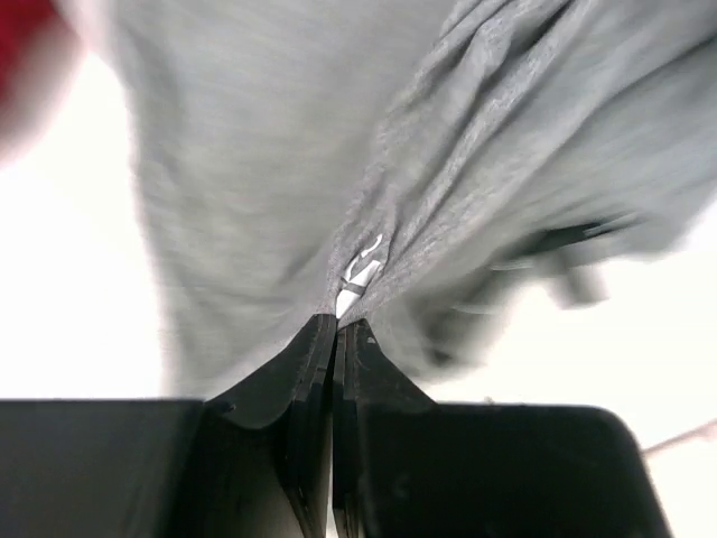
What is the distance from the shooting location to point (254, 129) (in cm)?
24.3

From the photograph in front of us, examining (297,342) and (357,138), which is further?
(357,138)

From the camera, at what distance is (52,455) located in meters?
0.031

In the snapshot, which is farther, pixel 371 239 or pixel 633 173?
pixel 633 173

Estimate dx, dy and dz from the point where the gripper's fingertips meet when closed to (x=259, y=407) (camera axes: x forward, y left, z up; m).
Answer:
(-0.077, 0.010, -0.005)

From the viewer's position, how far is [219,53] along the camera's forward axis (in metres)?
0.232

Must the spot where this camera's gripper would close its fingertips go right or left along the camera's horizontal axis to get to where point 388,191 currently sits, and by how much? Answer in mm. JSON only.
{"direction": "right", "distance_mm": 22}

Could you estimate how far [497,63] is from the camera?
0.653ft

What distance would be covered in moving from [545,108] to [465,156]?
0.145 ft

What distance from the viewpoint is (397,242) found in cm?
21.0

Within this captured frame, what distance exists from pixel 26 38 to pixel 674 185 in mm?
357

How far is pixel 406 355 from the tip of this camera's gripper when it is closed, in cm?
12.0

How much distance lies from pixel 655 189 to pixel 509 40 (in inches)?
4.80

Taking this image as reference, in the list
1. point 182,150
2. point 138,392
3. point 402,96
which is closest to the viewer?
point 402,96

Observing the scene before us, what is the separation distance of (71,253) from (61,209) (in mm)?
26

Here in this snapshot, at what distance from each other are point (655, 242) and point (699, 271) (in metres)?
0.041

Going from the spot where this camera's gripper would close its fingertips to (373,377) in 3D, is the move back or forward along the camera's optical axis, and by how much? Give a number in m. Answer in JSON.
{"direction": "back", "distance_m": 0.060}

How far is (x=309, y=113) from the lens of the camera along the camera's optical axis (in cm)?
23.8

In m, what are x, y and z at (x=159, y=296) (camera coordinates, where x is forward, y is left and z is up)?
(0.260, 0.116, -0.012)

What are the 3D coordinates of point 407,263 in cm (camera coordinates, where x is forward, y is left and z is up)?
(21.7, -2.6, 0.6)

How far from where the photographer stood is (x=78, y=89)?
242mm

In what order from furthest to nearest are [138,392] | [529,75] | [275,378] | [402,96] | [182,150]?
[138,392], [182,150], [402,96], [529,75], [275,378]

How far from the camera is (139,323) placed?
0.261m

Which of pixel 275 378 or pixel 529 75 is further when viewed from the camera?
pixel 529 75

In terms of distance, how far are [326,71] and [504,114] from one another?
3.73 inches

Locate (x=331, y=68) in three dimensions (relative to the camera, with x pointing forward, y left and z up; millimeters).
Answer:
(229, 12, 109)

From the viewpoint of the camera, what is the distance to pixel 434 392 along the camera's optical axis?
27.4cm
